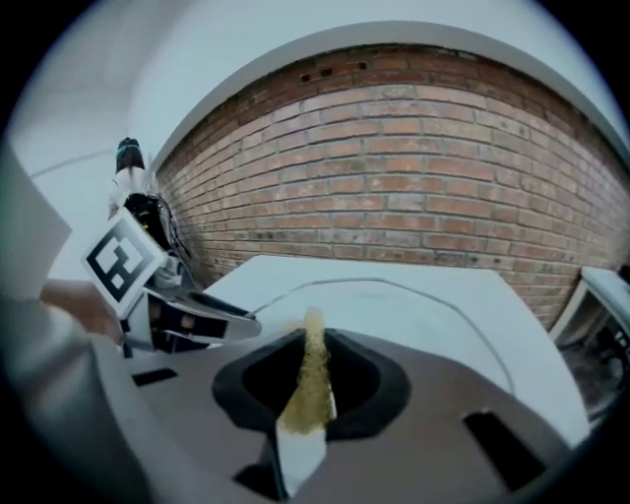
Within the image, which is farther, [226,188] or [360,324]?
[226,188]

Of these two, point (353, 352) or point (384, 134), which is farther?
point (384, 134)

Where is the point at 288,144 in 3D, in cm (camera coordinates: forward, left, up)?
(45.0, 9.8, 38.9)

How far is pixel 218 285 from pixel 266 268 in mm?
156

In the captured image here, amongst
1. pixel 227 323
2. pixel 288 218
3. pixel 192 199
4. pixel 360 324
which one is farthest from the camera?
pixel 192 199

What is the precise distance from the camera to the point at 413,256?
0.454 m

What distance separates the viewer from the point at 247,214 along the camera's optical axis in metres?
0.643

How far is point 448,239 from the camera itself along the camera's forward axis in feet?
1.270

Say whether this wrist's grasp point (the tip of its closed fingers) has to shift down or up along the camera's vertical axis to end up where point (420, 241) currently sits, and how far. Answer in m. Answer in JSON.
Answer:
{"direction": "up", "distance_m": 0.094}

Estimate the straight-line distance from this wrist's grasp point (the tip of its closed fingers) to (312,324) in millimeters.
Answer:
10

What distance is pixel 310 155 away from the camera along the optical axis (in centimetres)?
44.4

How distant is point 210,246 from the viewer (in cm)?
88.0

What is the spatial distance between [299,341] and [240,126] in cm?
77.5

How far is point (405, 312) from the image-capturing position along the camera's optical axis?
0.242 m

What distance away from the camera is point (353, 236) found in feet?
1.664

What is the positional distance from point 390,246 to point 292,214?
37.6cm

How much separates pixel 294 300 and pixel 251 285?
0.468 feet

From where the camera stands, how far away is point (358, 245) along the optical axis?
51.4 cm

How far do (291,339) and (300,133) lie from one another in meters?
0.573

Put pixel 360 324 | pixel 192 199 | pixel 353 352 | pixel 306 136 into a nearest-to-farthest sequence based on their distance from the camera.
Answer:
pixel 353 352 → pixel 360 324 → pixel 306 136 → pixel 192 199

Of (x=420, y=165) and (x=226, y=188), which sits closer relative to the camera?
(x=420, y=165)

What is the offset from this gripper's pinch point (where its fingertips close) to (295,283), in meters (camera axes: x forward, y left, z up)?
(0.262, 0.045, -0.022)

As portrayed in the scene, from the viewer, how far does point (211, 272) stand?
40.11 inches

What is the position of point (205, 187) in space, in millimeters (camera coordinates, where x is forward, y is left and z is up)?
(685, 630, 378)

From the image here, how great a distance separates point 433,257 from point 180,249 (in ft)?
5.979

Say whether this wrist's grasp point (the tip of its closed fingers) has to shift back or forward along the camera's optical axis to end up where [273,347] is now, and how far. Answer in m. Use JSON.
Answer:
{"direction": "back", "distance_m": 0.035}

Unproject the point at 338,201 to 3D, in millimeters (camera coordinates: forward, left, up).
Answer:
(478, -72, 177)
